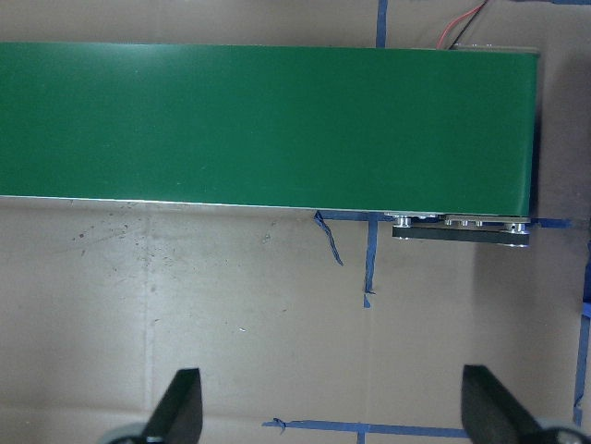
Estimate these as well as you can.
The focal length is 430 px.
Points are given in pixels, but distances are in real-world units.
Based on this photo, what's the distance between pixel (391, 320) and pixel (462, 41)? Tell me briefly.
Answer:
Looks like 12.3 inches.
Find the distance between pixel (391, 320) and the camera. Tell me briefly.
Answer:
18.9 inches.
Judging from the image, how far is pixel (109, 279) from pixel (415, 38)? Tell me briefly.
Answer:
I get 17.1 inches.
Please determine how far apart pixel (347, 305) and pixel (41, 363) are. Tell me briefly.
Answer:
Approximately 14.4 inches.
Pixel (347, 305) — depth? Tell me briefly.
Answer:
Approximately 19.0 inches.
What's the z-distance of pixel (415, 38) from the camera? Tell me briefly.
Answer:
Maybe 18.3 inches.
